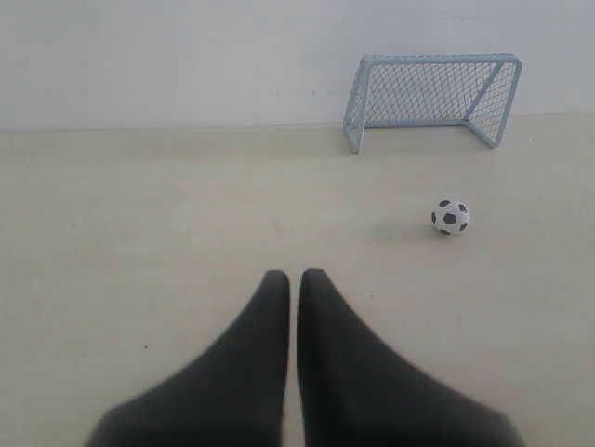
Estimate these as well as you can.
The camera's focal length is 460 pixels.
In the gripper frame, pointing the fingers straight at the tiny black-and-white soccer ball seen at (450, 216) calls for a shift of 14.8 cm to the right and 9.7 cm down.
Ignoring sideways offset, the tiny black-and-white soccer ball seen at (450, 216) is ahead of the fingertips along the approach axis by 31.1 cm.
